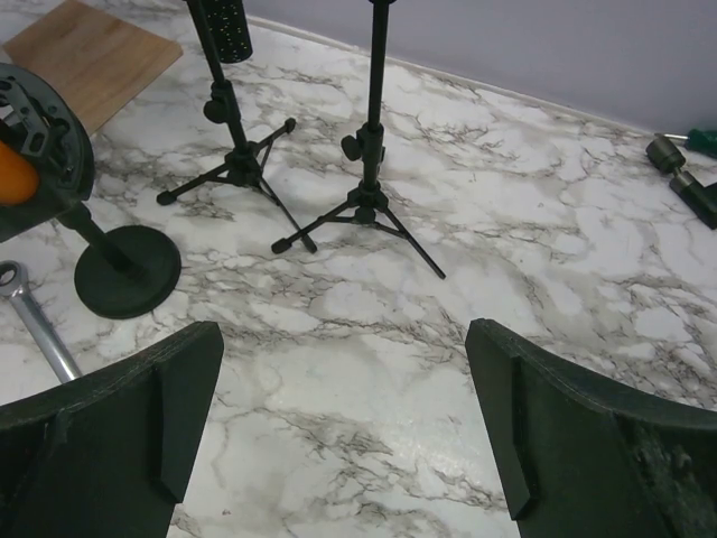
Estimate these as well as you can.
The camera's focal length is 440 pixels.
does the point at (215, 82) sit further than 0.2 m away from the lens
Yes
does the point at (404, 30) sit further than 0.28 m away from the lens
Yes
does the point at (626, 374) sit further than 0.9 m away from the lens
No
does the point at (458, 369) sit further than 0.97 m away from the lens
No
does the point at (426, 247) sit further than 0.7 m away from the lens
No
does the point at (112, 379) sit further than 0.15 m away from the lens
No
